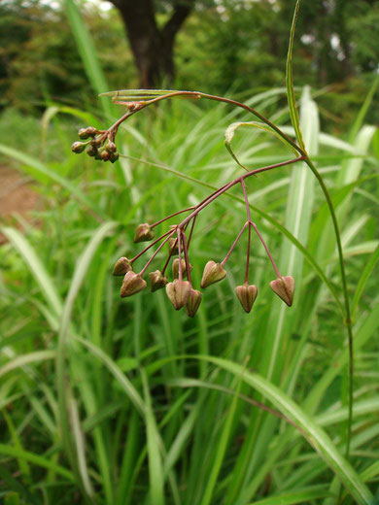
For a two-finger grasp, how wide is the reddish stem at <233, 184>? 0.1 cm
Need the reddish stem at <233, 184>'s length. 3.2 cm
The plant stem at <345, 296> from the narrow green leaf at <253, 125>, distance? 5.5 cm
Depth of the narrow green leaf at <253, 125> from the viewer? 13.6 cm
